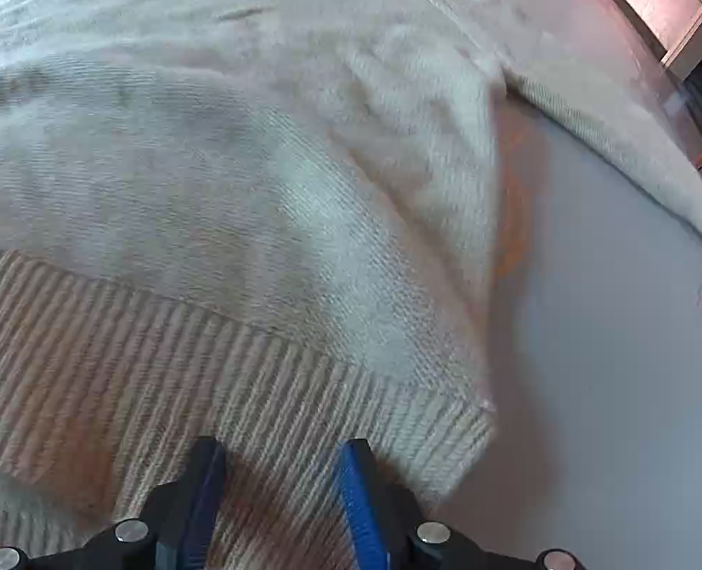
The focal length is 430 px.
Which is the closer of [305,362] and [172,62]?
[305,362]

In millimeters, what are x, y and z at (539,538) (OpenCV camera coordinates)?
(71, 85, 122)

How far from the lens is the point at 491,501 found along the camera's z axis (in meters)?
0.125

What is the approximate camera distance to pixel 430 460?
109 millimetres

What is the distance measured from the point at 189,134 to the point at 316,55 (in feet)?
0.287

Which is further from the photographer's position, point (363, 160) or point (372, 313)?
point (363, 160)

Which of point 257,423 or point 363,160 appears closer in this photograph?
point 257,423

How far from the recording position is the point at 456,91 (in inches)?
7.61

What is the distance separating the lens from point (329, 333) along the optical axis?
0.118m

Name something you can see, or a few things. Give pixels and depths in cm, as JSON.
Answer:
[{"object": "round table", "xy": [606, 337], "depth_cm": 16.9}, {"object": "cream sweater", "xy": [179, 183], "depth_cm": 13.1}]

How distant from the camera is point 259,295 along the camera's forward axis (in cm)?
12.0

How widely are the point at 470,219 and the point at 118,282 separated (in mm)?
123

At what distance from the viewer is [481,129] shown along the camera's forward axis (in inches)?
7.12

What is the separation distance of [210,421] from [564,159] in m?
0.224

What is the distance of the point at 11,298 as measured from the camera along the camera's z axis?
0.102 meters

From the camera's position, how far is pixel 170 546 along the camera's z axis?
0.198 ft

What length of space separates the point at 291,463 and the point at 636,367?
0.537 feet

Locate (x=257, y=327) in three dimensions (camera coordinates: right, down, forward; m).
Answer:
(-0.025, 0.012, 0.116)
